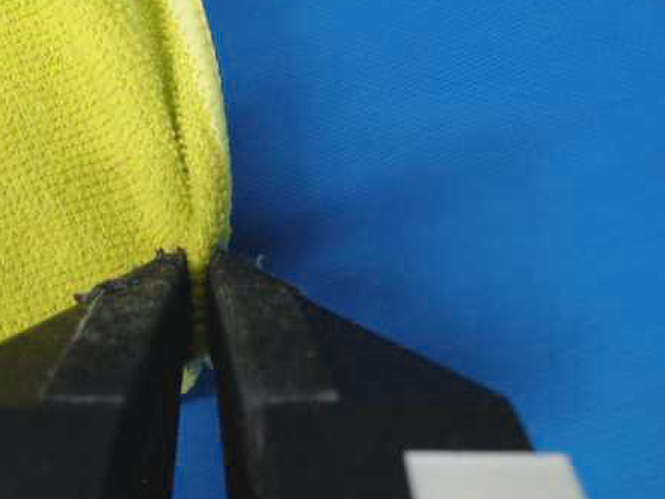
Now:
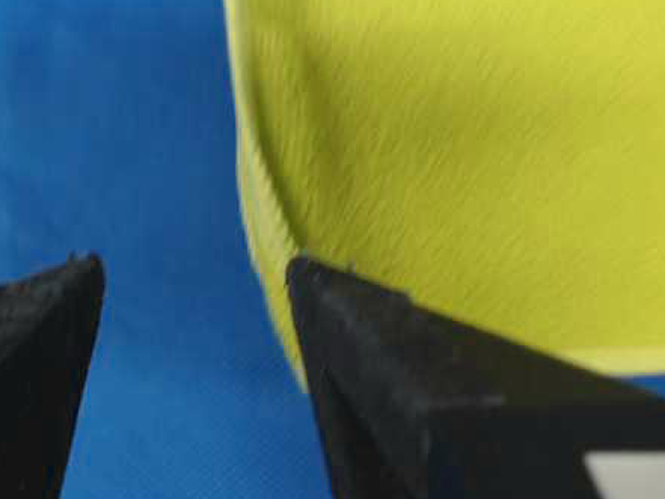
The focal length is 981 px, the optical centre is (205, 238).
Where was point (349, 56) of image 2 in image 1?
out of view
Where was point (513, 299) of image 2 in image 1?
out of view
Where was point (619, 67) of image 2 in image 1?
out of view
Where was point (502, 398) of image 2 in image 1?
on the gripper
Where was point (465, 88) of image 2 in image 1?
out of view
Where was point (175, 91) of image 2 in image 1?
out of view
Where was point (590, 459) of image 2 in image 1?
on the gripper
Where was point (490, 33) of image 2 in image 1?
out of view
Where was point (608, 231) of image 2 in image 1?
out of view
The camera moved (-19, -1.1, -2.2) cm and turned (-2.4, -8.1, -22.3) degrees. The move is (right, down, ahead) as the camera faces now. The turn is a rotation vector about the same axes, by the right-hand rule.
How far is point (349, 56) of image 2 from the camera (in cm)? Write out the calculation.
Match in image 1: out of view, so can't triangulate
Depth ~ 22.0 cm
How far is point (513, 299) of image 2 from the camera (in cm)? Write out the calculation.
Match in image 1: out of view, so can't triangulate
Depth ~ 21.4 cm
